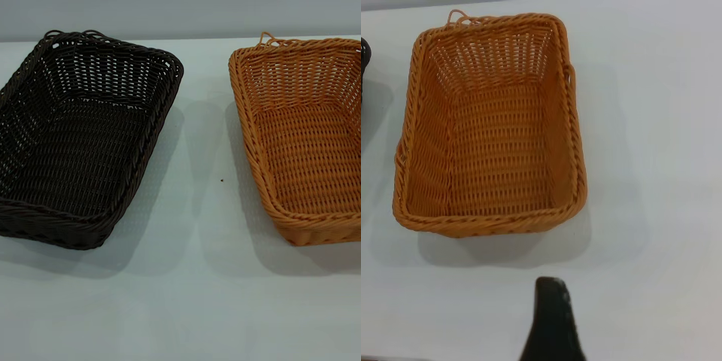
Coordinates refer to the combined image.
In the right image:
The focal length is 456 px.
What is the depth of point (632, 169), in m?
0.529
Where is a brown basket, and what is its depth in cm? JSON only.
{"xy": [491, 127], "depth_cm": 57.9}
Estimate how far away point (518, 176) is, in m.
0.536
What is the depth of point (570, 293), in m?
0.469
